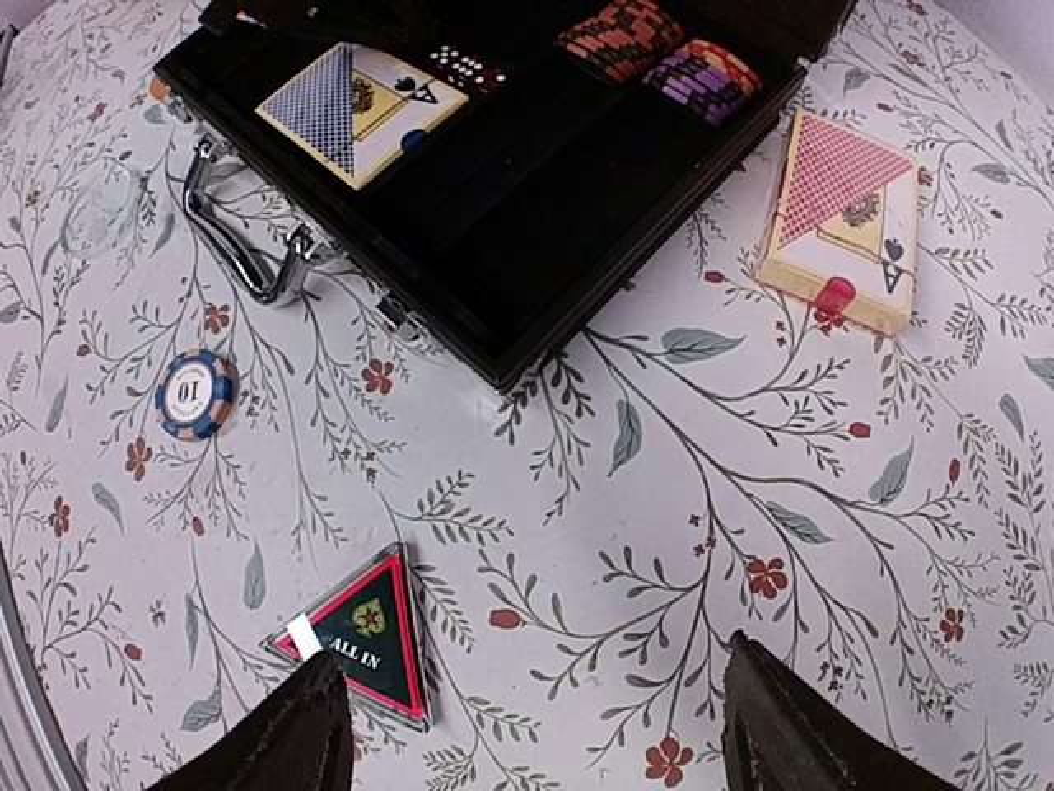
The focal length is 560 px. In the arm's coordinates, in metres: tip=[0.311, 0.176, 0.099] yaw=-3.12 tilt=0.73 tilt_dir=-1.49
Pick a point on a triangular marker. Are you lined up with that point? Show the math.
Triangular marker: at (359, 622)
Where the gripper would land if it went straight down: (551, 622)
Offset right in the image ≈ -0.067 m
Offset up in the image ≈ -0.001 m
Image right, in the arm's axes = (cos(yaw), sin(yaw)) = (cos(-3.12), sin(-3.12)) = (-1.000, -0.022)
Image up, in the arm's axes = (-sin(yaw), cos(yaw)) = (0.022, -1.000)
Move = offset right × image right + offset up × image up = -0.067 × (-1.000, -0.022) + (-0.001) × (0.022, -1.000) = (0.067, 0.002) m
Goal = tip + move = (0.311, 0.176) + (0.067, 0.002) = (0.378, 0.178) m
Distance to move = √(0.067² + 0.002²) = 0.067 m
Lined up (within 0.02 m)? 0.067 ≥ 0.02, so no
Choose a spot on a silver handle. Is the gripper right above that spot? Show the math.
Silver handle: at (272, 289)
Where the gripper would land if it went straight down: (551, 622)
Offset right in the image ≈ -0.107 m
Offset up in the image ≈ 0.126 m
Image right, in the arm's axes = (cos(yaw), sin(yaw)) = (cos(-3.12), sin(-3.12)) = (-1.000, -0.022)
Image up, in the arm's axes = (-sin(yaw), cos(yaw)) = (0.022, -1.000)
Move = offset right × image right + offset up × image up = -0.107 × (-1.000, -0.022) + 0.126 × (0.022, -1.000) = (0.110, -0.124) m
Goal = tip + move = (0.311, 0.176) + (0.110, -0.124) = (0.421, 0.052) m
Distance to move = √(0.110² + (-0.124)²) = 0.166 m
Lined up (within 0.02 m)? 0.166 ≥ 0.02, so no
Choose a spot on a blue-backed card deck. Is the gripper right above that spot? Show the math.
Blue-backed card deck: at (359, 106)
Where the gripper would land if it went straight down: (551, 622)
Offset right in the image ≈ -0.075 m
Offset up in the image ≈ 0.211 m
Image right, in the arm's axes = (cos(yaw), sin(yaw)) = (cos(-3.12), sin(-3.12)) = (-1.000, -0.022)
Image up, in the arm's axes = (-sin(yaw), cos(yaw)) = (0.022, -1.000)
Move = offset right × image right + offset up × image up = -0.075 × (-1.000, -0.022) + 0.211 × (0.022, -1.000) = (0.080, -0.209) m
Goal = tip + move = (0.311, 0.176) + (0.080, -0.209) = (0.391, -0.033) m
Distance to move = √(0.080² + (-0.209)²) = 0.224 m
Lined up (within 0.02 m)? 0.224 ≥ 0.02, so no
